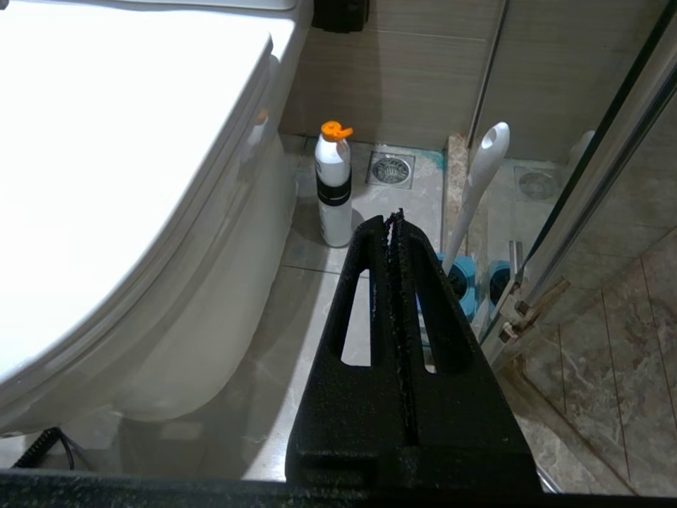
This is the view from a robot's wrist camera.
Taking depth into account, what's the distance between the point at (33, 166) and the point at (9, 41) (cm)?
20.4 cm
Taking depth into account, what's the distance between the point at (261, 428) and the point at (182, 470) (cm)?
12.2 cm
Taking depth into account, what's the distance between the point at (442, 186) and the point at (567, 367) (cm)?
40.5 cm
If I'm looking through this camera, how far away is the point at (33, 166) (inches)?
15.0 in
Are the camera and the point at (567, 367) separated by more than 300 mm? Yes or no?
Yes
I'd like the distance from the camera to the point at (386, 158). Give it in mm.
932 mm
